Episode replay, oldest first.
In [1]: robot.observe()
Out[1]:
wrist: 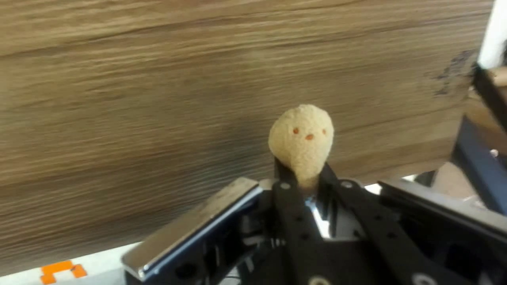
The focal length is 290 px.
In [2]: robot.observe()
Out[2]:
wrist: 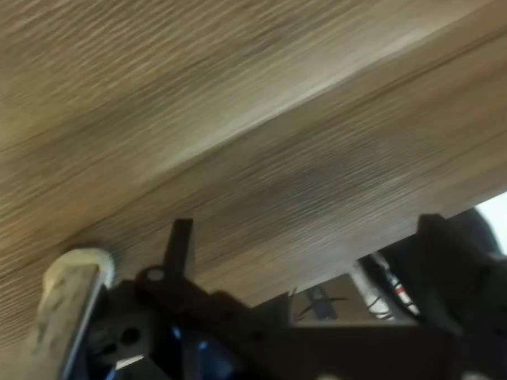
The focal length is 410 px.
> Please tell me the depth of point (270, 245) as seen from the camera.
0.303 metres
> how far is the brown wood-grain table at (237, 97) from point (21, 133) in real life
0.112 metres
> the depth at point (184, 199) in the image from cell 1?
0.236 metres
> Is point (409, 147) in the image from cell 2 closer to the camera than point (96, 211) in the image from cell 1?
No
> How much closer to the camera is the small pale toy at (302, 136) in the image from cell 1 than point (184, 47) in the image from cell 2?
0.051 metres
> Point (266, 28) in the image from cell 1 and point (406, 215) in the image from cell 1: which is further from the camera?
Point (266, 28) in the image from cell 1
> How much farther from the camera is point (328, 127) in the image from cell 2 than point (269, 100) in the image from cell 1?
0.034 metres
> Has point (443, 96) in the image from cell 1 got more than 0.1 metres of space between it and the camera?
Yes
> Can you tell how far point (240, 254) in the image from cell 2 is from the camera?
0.303 metres
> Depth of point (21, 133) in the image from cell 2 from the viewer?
0.202 metres
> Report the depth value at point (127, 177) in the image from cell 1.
0.214 metres
